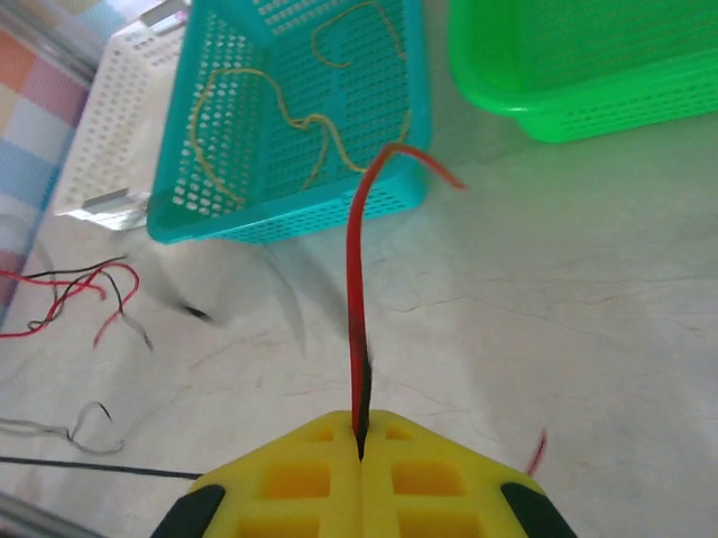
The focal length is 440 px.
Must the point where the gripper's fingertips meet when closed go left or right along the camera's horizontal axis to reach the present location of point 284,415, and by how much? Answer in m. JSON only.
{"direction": "left", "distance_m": 0.061}

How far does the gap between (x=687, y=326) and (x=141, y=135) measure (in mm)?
674

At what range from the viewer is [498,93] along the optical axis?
0.274 meters

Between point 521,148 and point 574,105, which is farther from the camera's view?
point 521,148

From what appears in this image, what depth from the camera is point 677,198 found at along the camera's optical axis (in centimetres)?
29.4

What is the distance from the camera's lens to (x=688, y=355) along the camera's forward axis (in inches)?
10.39

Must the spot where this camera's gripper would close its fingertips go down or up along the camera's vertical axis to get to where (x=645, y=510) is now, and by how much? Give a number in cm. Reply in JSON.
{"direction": "down", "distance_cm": 10.2}

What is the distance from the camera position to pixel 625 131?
0.323 m

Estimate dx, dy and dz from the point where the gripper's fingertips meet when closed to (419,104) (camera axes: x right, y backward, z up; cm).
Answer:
(4.1, -19.4, 14.3)

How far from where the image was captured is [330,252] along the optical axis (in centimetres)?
41.6

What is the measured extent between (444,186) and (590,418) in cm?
20.9

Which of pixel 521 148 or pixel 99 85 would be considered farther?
pixel 99 85

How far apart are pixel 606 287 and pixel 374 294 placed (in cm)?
17.5

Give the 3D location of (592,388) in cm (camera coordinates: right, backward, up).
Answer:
(15.4, -28.1, -7.6)

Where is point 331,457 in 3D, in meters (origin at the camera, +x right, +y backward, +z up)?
(-0.004, -0.072, -0.031)

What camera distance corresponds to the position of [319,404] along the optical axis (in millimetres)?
369

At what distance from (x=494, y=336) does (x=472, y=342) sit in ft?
0.053

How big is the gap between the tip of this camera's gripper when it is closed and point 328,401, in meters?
0.284

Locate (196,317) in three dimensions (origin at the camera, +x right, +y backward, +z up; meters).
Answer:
(-0.168, -0.470, -0.050)

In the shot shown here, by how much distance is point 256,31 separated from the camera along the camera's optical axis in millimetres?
536

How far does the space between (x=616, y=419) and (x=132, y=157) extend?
2.122 feet

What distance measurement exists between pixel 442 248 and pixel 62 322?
526 millimetres

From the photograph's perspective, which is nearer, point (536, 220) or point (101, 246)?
point (536, 220)

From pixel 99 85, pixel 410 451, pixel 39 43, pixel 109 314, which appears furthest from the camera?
pixel 39 43

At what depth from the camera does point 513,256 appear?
1.096ft

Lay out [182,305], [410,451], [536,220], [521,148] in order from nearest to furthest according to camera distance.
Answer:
[410,451], [536,220], [521,148], [182,305]

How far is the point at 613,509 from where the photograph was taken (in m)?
0.257
